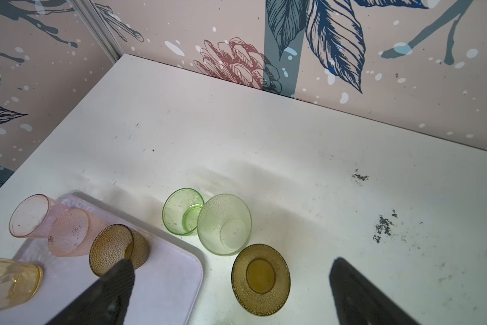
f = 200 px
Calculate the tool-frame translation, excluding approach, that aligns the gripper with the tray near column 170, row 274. Left 10.9 centimetres; down 26.0 centimetres
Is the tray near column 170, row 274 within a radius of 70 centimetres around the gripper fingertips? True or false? True
